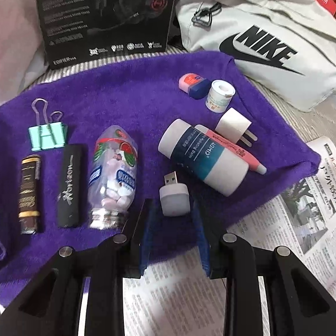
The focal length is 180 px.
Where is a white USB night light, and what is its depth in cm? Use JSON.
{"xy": [173, 196], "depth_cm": 13.2}
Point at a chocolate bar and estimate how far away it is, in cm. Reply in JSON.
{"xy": [29, 194], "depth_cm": 12.4}
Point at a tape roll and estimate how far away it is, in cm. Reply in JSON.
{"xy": [220, 95], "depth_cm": 19.3}
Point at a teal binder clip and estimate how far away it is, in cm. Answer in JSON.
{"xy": [47, 136], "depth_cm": 15.2}
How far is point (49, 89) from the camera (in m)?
0.165
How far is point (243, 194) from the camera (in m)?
0.166
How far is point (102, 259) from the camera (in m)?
0.062
